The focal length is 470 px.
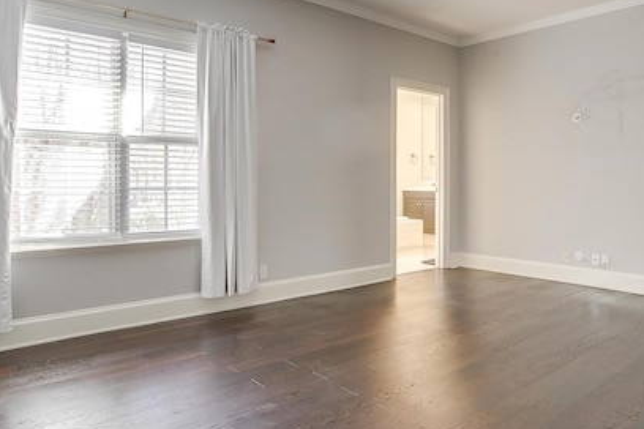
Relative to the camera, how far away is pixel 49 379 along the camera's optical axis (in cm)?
293

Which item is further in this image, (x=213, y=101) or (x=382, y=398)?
(x=213, y=101)

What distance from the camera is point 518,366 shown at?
2.80 meters

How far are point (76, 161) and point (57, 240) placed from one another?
0.57m

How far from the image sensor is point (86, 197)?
11.9 ft

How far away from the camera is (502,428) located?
211 centimetres

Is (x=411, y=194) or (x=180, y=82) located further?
(x=411, y=194)

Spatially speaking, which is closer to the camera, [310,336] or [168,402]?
[168,402]

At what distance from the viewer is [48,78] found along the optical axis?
11.3 ft

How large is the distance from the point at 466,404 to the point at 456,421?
19cm

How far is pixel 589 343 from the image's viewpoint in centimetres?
314

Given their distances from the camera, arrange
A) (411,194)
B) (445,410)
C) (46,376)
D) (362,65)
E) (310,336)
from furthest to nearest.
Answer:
(411,194) > (362,65) > (310,336) > (46,376) > (445,410)

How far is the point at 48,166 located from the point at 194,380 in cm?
187

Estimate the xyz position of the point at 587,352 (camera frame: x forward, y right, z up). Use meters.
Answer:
(2.97, 1.77, -0.92)

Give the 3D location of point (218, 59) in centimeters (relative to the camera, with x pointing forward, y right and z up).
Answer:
(402, -85, 132)

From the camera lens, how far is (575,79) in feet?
15.8

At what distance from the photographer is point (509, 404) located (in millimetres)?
2332

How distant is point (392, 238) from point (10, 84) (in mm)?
3754

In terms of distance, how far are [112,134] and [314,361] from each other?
227 centimetres

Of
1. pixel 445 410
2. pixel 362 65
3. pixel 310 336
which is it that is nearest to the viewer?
pixel 445 410

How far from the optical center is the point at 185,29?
3.97 m

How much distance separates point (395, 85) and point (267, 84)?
170 cm

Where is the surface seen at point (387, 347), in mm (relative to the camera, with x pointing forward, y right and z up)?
(3225, 463, -910)
